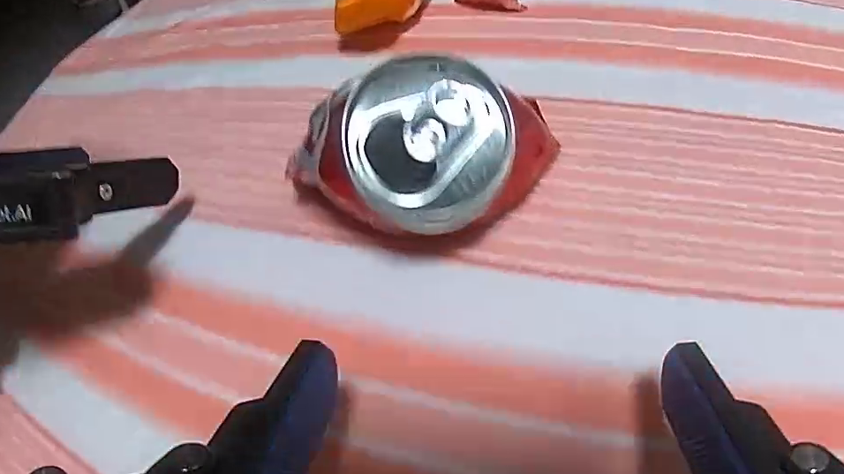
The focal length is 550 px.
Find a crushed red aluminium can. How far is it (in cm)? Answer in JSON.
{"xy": [420, 145], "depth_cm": 15.1}
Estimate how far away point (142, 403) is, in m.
0.138
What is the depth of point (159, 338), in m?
0.154
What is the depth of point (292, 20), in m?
0.289
